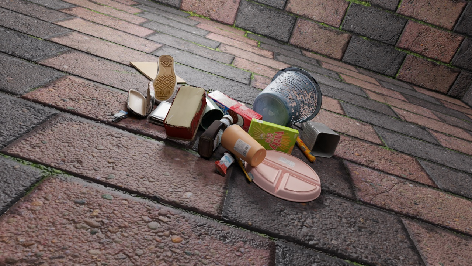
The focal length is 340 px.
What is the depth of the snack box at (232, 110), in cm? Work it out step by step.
Endpoints: (213, 91), (261, 119)
Real size ≈ 18.9 cm
Apparent size = √((261 − 213)² + (119 − 91)²) = 56 px
Distance from the camera = focal length × real size / apparent size = 340 × 18.9 / 56 = 114.7 cm
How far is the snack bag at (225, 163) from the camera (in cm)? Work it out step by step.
Endpoints: (230, 153), (217, 172)
Real size ≈ 6.2 cm
Apparent size = √((230 − 217)² + (172 − 153)²) = 23 px
Distance from the camera = focal length × real size / apparent size = 340 × 6.2 / 23 = 91.7 cm
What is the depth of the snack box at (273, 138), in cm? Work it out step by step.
Endpoints: (248, 130), (295, 143)
Real size ≈ 15.8 cm
Apparent size = √((295 − 248)² + (143 − 130)²) = 49 px
Distance from the camera = focal length × real size / apparent size = 340 × 15.8 / 49 = 109.6 cm
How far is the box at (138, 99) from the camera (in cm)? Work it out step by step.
Endpoints: (149, 82), (149, 113)
Real size ≈ 10.1 cm
Apparent size = 113 − 82 = 31 px
Distance from the camera = focal length × real size / apparent size = 340 × 10.1 / 31 = 110.8 cm
